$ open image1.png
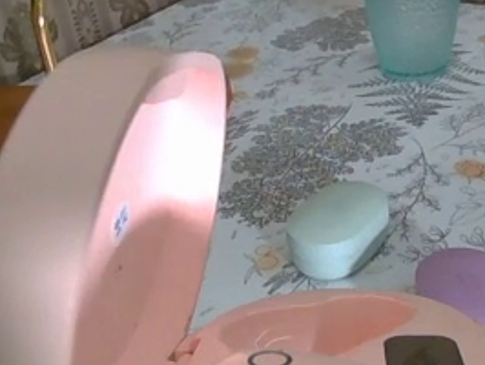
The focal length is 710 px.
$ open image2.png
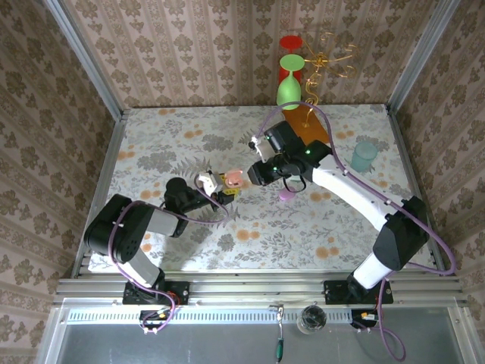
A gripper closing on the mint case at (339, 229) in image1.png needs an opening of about 5.8 centimeters.
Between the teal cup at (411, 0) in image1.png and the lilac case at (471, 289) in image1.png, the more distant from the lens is the teal cup.
